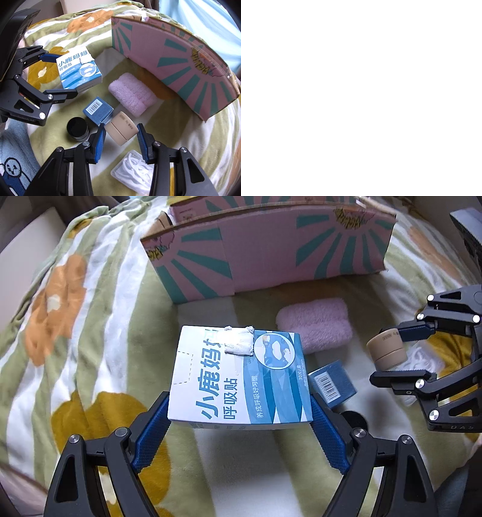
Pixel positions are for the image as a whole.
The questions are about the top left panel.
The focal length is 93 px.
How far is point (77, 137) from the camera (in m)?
0.115
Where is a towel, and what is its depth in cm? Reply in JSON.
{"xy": [132, 93], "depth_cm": 14.1}
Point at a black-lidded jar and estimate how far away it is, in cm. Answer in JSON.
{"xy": [77, 129], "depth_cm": 11.9}
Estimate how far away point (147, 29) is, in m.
0.104
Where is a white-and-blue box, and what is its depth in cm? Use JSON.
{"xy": [79, 69], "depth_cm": 13.8}
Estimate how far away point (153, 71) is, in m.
0.156
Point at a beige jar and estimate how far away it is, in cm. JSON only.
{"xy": [122, 130], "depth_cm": 9.7}
